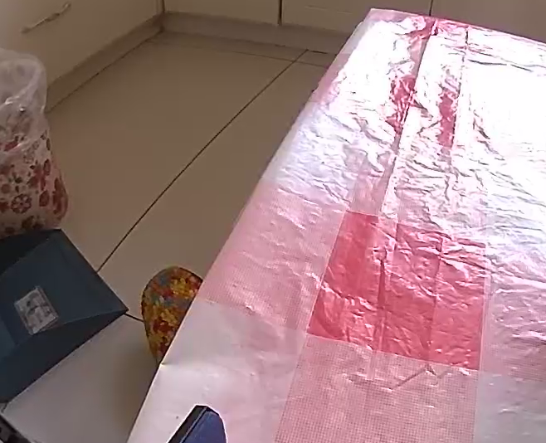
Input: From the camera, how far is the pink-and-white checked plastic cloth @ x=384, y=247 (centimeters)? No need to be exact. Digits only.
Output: 18
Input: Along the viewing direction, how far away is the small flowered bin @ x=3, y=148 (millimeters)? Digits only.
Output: 685
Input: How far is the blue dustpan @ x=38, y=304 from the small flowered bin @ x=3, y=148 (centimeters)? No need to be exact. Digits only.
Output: 23
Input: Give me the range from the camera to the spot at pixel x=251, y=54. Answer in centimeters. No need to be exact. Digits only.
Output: 125
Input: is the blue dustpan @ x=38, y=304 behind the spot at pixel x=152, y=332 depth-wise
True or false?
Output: True
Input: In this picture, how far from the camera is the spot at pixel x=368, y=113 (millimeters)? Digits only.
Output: 235
